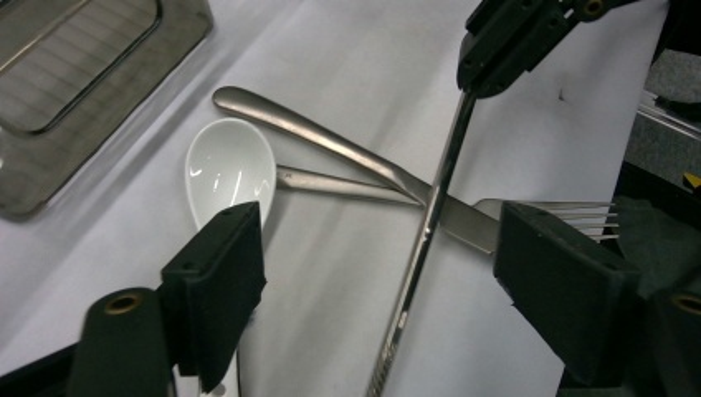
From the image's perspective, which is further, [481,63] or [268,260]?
[268,260]

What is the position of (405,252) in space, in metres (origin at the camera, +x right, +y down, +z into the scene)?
(0.027, 0.026, 0.177)

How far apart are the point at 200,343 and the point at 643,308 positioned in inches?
3.14

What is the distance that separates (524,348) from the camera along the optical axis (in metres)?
0.17

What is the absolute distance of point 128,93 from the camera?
0.588 ft

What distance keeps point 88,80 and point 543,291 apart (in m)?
0.19

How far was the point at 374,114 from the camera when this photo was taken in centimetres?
20.4

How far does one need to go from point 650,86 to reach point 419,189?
1338 mm

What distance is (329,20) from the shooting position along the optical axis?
226 mm

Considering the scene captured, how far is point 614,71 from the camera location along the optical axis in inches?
9.09

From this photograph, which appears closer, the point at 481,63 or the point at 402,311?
the point at 481,63

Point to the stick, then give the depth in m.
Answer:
(420,248), 0.169 m

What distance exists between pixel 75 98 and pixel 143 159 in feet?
0.13

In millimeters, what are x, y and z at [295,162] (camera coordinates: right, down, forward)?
(-29, -19, 190)

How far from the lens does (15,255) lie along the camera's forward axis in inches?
6.36

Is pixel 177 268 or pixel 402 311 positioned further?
pixel 402 311

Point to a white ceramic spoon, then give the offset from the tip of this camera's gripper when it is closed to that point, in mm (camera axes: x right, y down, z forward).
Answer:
(227, 169), offset (-73, -22, 70)

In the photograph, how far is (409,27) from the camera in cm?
23.0

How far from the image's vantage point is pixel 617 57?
23.6 centimetres
